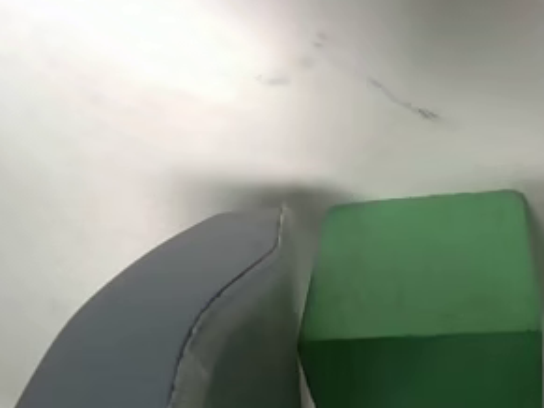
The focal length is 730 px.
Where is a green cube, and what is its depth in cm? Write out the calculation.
Position in the image: (423, 311)
Edge pixels: (299, 346), (538, 334)
Size in the image = sqrt((538 - 299)^2 + (346 - 334)^2) = 239 px
True size: about 3.7 cm
Distance = focal length * true size / size in the image = 730 * 3.7 / 239 = 11.3 cm
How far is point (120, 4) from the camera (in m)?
0.131
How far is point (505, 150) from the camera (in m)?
0.138
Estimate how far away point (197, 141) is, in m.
0.147
